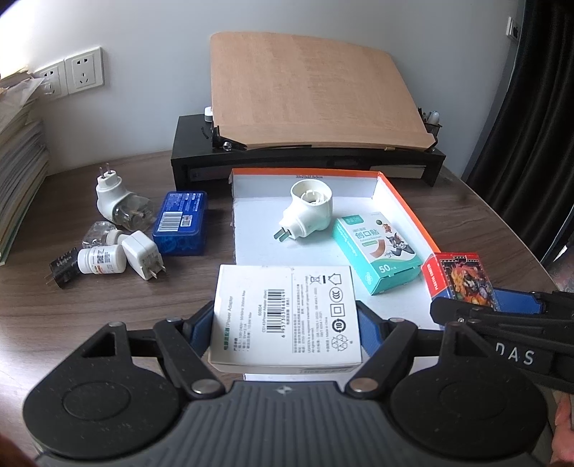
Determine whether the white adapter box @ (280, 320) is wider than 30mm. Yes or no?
yes
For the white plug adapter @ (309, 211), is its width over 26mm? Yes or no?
yes
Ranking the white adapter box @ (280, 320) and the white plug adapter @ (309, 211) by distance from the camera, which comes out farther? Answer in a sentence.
Between the white adapter box @ (280, 320) and the white plug adapter @ (309, 211), the greater distance from the camera belongs to the white plug adapter.
